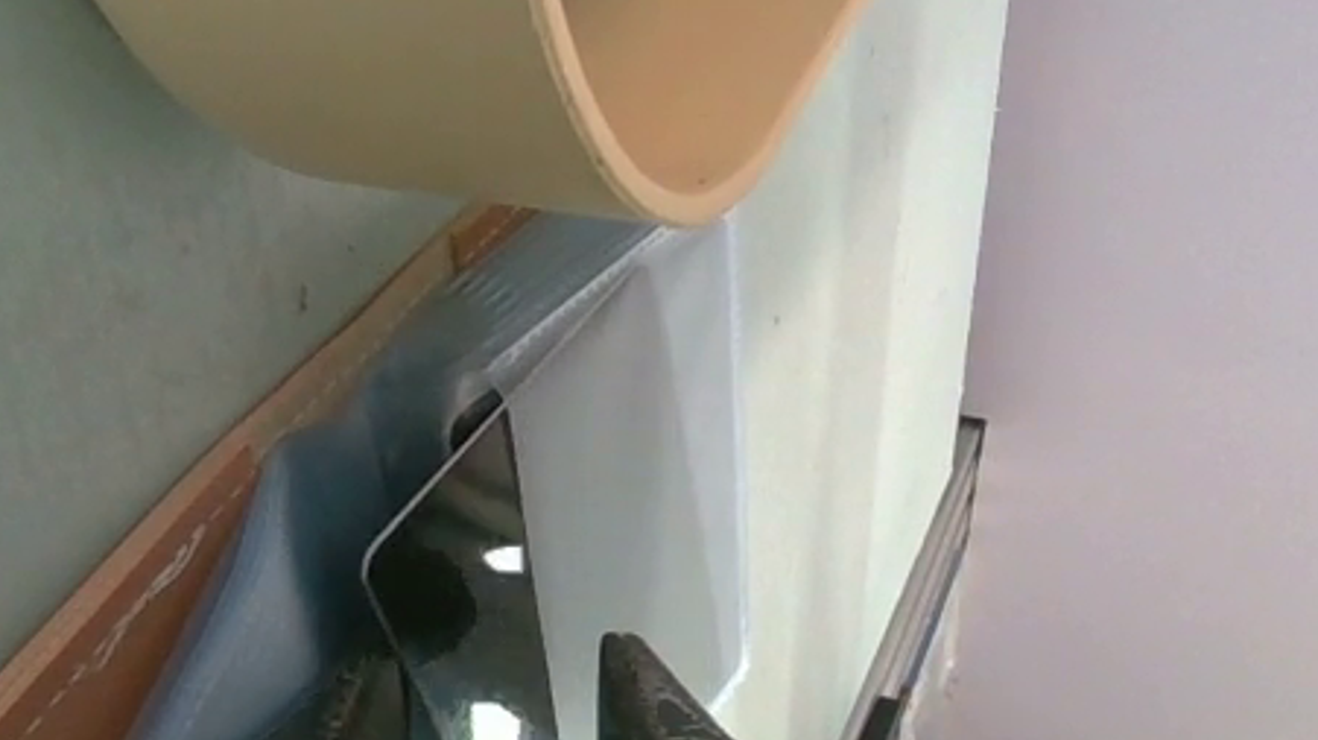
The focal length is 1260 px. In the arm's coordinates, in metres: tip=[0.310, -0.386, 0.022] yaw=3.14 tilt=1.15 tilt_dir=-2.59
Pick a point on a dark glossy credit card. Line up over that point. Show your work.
Dark glossy credit card: pixel (466, 589)
Spot straight below the gripper: (484, 652)
Gap right in the image ≈ -0.003 m
Gap up in the image ≈ 0.009 m
Image right, in the arm's axes = (cos(yaw), sin(yaw)) = (cos(3.14), sin(3.14)) = (-1.000, 0.002)
Image up, in the arm's axes = (-sin(yaw), cos(yaw)) = (-0.002, -1.000)
Move = gap right × image right + gap up × image up = -0.003 × (-1.000, 0.002) + 0.009 × (-0.002, -1.000) = (0.003, -0.009) m
Goal = tip + move = (0.310, -0.386) + (0.003, -0.009) = (0.313, -0.395) m
Length of the move = √(0.003² + (-0.009)²) = 0.009 m
Lined up before the move (within 0.02 m)? 0.009 < 0.02, so yes
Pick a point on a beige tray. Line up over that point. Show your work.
Beige tray: pixel (431, 33)
Spot straight below the gripper: (484, 652)
Gap right in the image ≈ -0.045 m
Gap up in the image ≈ 0.070 m
Image right, in the arm's axes = (cos(yaw), sin(yaw)) = (cos(3.14), sin(3.14)) = (-1.000, 0.002)
Image up, in the arm's axes = (-sin(yaw), cos(yaw)) = (-0.002, -1.000)
Move = gap right × image right + gap up × image up = -0.045 × (-1.000, 0.002) + 0.070 × (-0.002, -1.000) = (0.045, -0.070) m
Goal = tip + move = (0.310, -0.386) + (0.045, -0.070) = (0.355, -0.456) m
Length of the move = √(0.045² + (-0.070)²) = 0.083 m
Lined up before the move (within 0.02 m)? 0.083 ≥ 0.02, so no
